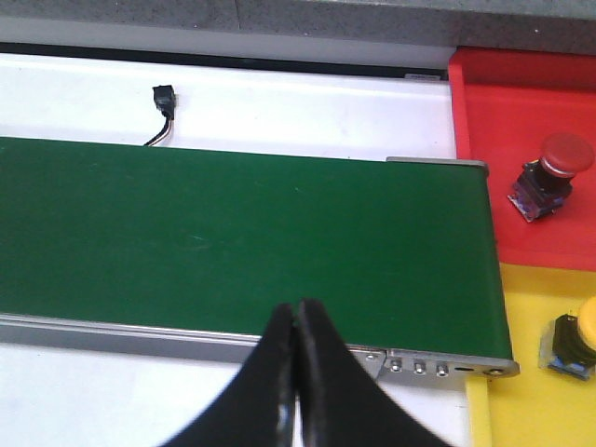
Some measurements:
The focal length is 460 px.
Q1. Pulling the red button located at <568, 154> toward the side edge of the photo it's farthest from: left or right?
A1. left

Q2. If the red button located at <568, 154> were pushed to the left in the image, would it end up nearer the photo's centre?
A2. yes

